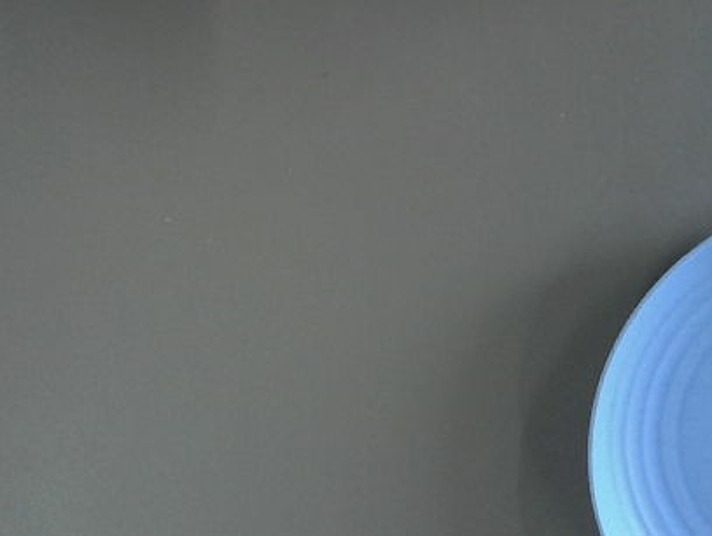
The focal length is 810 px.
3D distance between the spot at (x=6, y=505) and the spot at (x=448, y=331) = 229mm.
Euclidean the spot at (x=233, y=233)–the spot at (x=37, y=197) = 94mm.
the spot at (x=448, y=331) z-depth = 372mm.
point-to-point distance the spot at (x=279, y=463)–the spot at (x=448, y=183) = 152mm.
